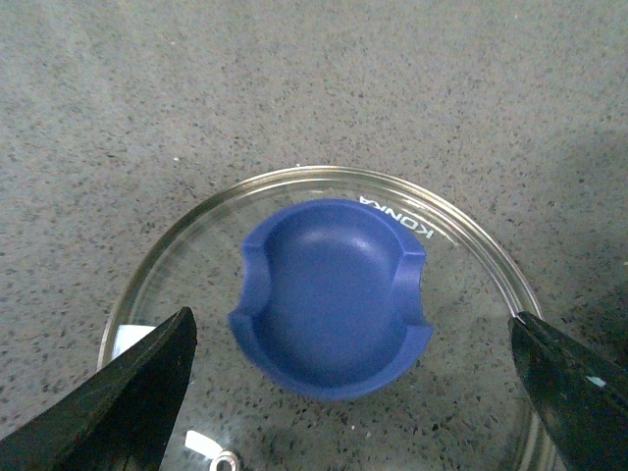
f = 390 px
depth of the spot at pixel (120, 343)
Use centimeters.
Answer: 14.8 centimeters.
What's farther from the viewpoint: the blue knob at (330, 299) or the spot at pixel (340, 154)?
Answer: The spot at pixel (340, 154).
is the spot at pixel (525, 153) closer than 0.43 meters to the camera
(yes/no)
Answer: Yes.
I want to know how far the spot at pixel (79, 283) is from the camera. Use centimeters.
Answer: 16.7 centimeters.
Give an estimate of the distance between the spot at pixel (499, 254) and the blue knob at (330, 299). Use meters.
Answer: 0.096 meters.
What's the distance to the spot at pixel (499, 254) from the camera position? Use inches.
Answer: 6.7 inches.
